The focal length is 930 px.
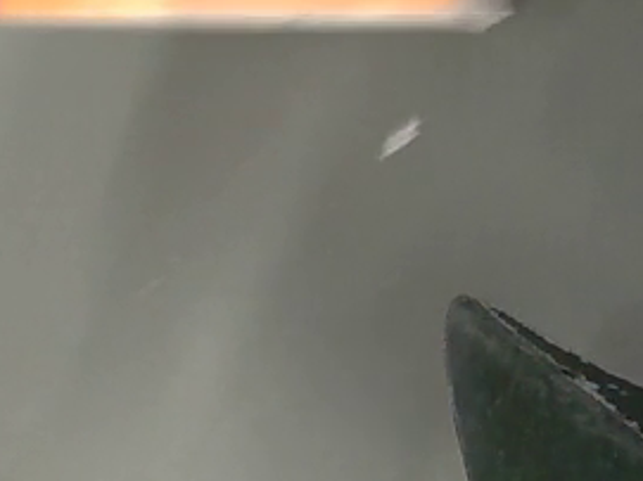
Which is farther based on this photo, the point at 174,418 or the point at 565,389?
the point at 174,418

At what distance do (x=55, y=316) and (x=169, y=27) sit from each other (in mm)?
77

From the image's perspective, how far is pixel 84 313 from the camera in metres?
0.22

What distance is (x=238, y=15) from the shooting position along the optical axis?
19.2 centimetres

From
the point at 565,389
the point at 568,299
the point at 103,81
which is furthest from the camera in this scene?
the point at 103,81

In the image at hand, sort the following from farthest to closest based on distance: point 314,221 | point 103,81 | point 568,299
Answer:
point 103,81, point 314,221, point 568,299

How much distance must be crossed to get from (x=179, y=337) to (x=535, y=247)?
0.08m

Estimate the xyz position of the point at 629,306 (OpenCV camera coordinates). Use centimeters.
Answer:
(5.4, 1.2, 17.3)

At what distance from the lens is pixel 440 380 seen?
188mm

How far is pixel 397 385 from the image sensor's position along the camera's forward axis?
0.19 meters

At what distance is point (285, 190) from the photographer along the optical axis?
0.657 feet

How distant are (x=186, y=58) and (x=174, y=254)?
0.149 ft

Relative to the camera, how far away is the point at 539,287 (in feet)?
0.59

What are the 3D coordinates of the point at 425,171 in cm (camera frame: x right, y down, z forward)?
(2.0, -1.4, 18.8)

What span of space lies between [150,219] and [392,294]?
0.06 meters

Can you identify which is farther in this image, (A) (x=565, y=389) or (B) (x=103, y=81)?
(B) (x=103, y=81)

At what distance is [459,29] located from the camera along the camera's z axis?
184 mm

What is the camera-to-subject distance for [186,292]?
212 millimetres

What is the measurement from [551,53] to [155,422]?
0.12 metres

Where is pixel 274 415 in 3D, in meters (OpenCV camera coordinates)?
(-0.011, 0.038, 0.203)

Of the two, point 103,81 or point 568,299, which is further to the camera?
point 103,81

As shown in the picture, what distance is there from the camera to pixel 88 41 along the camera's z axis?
221mm
